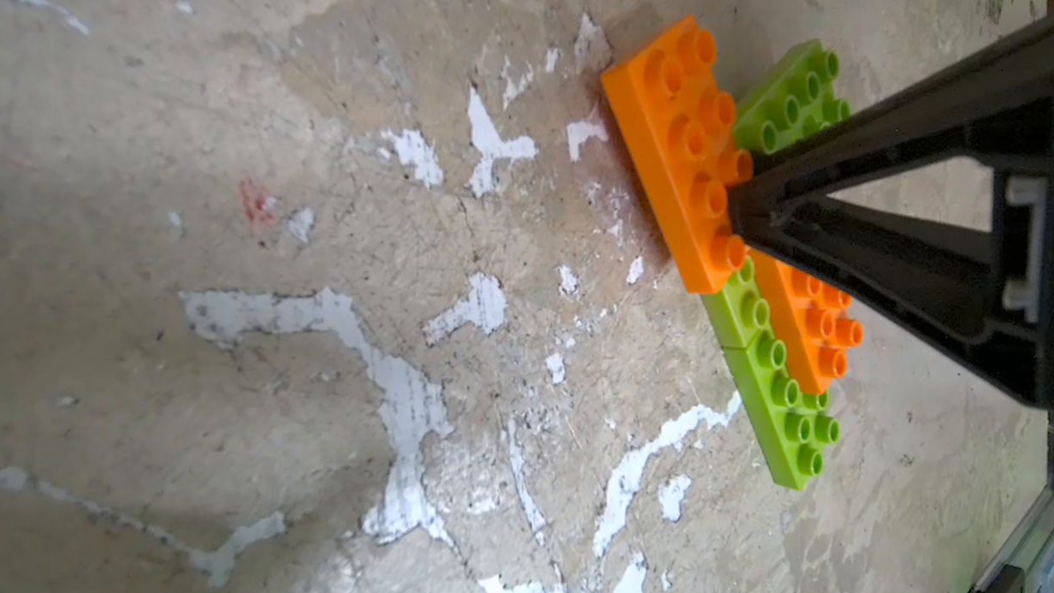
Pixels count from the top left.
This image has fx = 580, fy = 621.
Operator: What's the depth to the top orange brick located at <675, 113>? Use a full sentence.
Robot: Looking through the camera, the top orange brick located at <675, 113> is about 150 mm away.
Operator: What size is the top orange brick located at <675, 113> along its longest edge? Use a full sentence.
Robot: The estimated length of the top orange brick located at <675, 113> is 62 mm.
